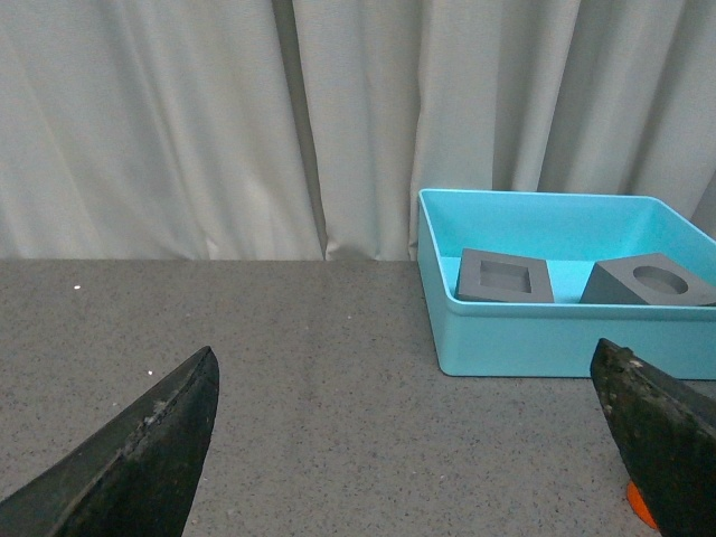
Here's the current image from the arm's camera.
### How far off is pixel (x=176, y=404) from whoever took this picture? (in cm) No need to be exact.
It's 8 cm away.

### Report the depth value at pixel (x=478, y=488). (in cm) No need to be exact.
It's about 35 cm away.

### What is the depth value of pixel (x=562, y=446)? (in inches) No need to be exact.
It's about 15 in away.

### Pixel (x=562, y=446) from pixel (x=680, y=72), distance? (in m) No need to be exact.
Somewhere around 0.46 m.

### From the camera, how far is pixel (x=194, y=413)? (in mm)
Pixel (x=194, y=413) sits about 84 mm away.

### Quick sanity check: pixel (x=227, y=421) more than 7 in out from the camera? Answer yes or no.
Yes

